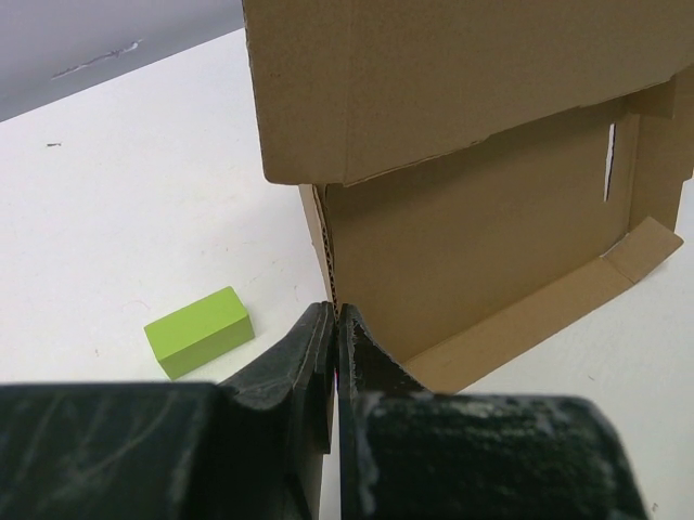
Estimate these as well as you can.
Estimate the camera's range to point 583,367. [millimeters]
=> 238 millimetres
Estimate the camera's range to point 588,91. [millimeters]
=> 168 millimetres
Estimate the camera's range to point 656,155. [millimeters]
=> 243 millimetres
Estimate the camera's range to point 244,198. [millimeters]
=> 324 millimetres
